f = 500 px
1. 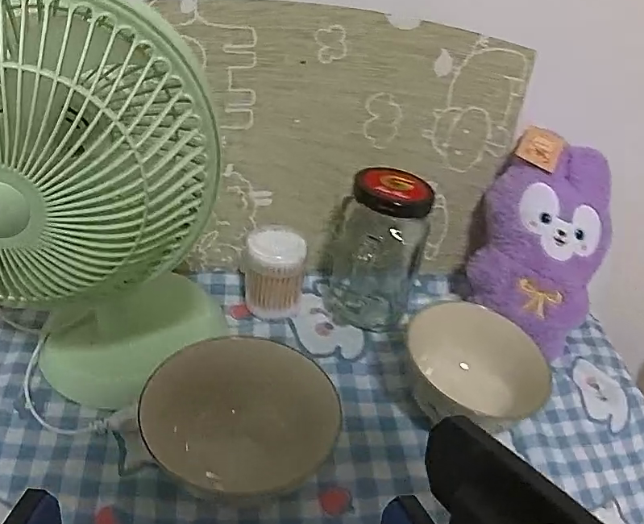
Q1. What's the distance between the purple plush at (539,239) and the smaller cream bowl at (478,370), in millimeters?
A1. It comes to 140 mm.

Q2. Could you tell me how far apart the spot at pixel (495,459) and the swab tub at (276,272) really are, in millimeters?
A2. Looks like 363 mm.

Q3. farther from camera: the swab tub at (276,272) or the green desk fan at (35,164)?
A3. The swab tub is further away.

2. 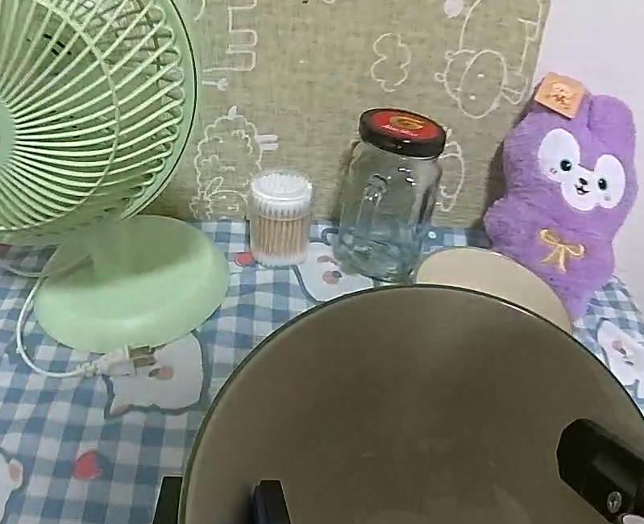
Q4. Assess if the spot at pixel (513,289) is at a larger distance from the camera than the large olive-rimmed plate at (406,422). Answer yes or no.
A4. Yes.

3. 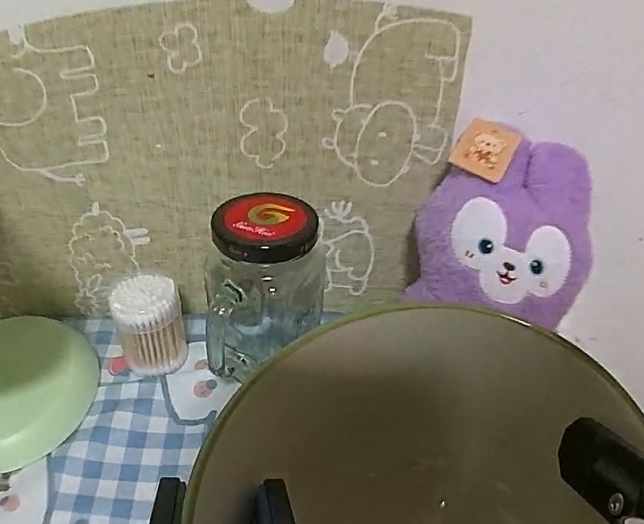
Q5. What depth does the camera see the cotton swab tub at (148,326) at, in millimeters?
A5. It's 353 mm away.

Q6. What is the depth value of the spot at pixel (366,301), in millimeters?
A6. 458 mm or so.

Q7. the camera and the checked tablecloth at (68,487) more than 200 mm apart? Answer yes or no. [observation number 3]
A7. Yes.

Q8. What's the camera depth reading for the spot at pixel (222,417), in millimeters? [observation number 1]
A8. Close to 326 mm.

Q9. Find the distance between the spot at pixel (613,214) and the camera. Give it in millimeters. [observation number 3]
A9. About 417 mm from the camera.

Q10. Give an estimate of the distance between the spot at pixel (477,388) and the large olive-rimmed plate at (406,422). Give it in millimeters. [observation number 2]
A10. The distance is about 24 mm.

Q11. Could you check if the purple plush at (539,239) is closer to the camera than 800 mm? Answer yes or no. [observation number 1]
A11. Yes.

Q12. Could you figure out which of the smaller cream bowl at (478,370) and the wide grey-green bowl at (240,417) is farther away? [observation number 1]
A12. The smaller cream bowl sits farther back.

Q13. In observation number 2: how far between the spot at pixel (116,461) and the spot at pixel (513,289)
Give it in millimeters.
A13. Estimated: 323 mm.

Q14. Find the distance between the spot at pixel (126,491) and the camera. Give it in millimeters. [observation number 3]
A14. About 296 mm from the camera.

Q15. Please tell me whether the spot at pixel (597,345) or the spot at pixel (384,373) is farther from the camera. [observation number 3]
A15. The farther one is the spot at pixel (597,345).

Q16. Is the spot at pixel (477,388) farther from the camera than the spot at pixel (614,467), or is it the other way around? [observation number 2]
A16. The spot at pixel (477,388) is further away.

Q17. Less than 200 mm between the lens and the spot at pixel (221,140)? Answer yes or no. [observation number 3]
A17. No.

